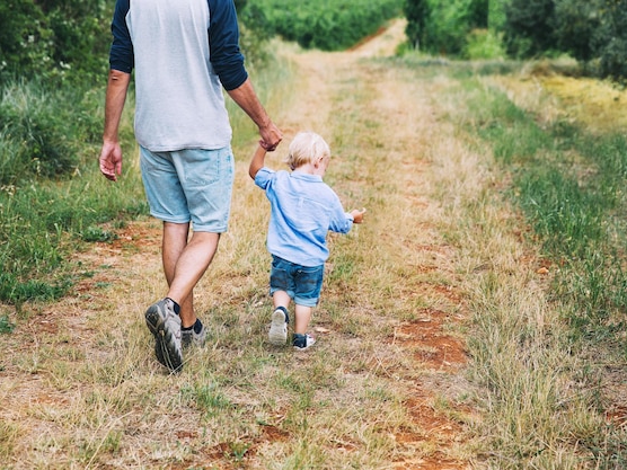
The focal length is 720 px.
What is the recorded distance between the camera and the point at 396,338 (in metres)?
4.65

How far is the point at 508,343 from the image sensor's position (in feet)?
14.1

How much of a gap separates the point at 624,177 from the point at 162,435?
21.0ft

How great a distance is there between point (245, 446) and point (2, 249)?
3181mm

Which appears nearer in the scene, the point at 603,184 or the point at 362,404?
the point at 362,404

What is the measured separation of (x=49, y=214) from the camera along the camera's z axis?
6301mm

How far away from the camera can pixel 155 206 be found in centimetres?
424

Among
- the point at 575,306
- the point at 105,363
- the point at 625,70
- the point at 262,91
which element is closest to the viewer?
the point at 105,363

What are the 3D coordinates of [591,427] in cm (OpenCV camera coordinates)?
(134, 93, 348)

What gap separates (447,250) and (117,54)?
11.3 feet

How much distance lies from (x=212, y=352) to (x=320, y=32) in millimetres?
39378

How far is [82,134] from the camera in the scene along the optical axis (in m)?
8.58

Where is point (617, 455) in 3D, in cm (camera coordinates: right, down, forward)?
(138, 101, 328)

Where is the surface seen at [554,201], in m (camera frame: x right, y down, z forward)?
(2.34, -0.33, 7.02)

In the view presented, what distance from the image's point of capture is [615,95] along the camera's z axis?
14834 mm

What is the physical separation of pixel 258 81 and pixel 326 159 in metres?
11.0

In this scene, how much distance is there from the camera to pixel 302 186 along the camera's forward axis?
4356 millimetres

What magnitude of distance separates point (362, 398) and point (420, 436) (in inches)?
16.4

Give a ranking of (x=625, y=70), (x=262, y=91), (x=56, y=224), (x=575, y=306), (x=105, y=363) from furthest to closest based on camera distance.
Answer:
(x=262, y=91)
(x=625, y=70)
(x=56, y=224)
(x=575, y=306)
(x=105, y=363)

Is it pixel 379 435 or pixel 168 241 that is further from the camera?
pixel 168 241

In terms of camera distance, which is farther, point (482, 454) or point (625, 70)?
point (625, 70)

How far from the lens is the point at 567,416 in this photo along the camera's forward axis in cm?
359

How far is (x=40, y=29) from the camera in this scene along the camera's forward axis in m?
9.71
